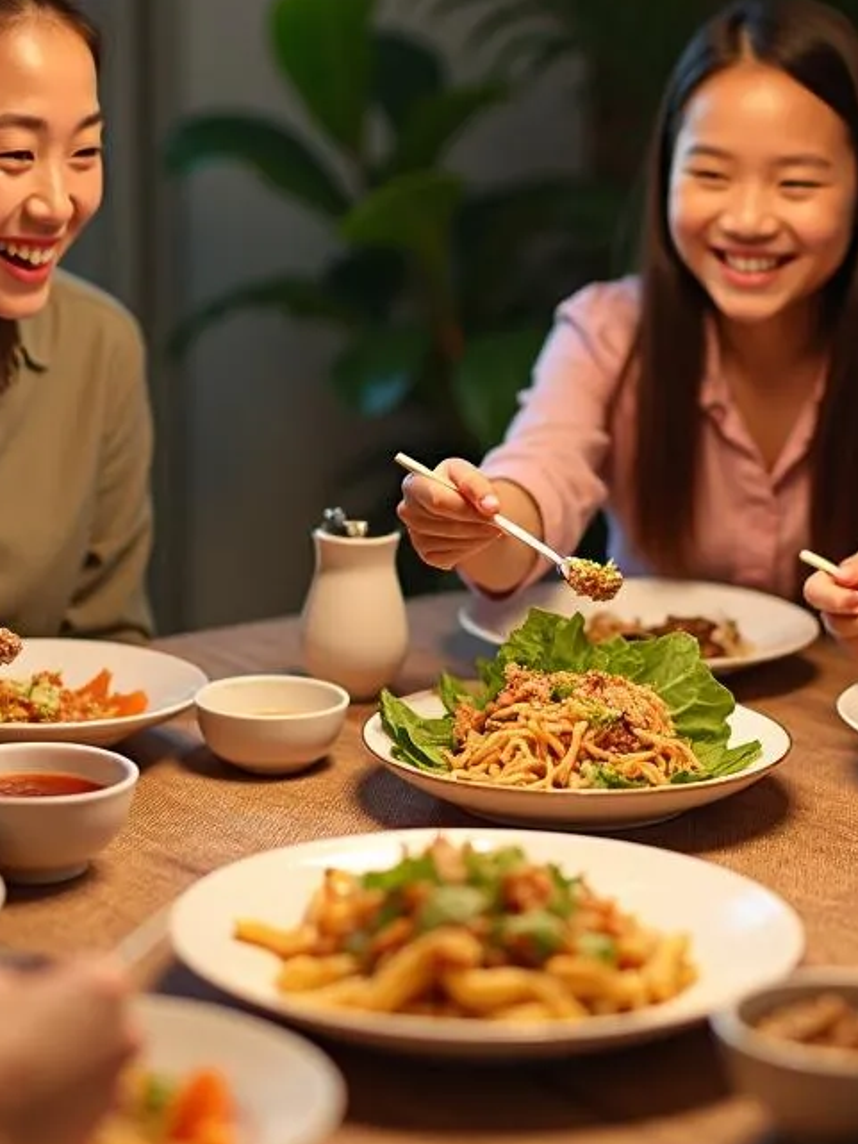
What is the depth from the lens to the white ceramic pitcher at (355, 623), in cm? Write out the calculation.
Opposite edges: (370, 535), (353, 700)
Actual size parallel to the image plane ≈ 17.3 cm
Size in pixels = √((370 − 353)² + (700 − 535)²) = 166 px
Focal length ≈ 2340 px
Distance = focal length × actual size ÷ size in pixels = 2340 × 17.3 ÷ 166 = 243.9 cm
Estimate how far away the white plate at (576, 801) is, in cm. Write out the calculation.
Opposite edges: (366, 750), (791, 742)
Actual size parallel to the image plane ≈ 36.9 cm
Size in pixels = √((791 − 366)² + (750 − 742)²) = 425 px
Distance = focal length × actual size ÷ size in pixels = 2340 × 36.9 ÷ 425 = 203.2 cm
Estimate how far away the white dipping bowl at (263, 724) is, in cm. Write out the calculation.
Opposite edges: (195, 714), (347, 714)
Actual size parallel to the image plane ≈ 14.3 cm
Size in pixels = 347 − 195 = 152 px
Distance = focal length × actual size ÷ size in pixels = 2340 × 14.3 ÷ 152 = 220.1 cm
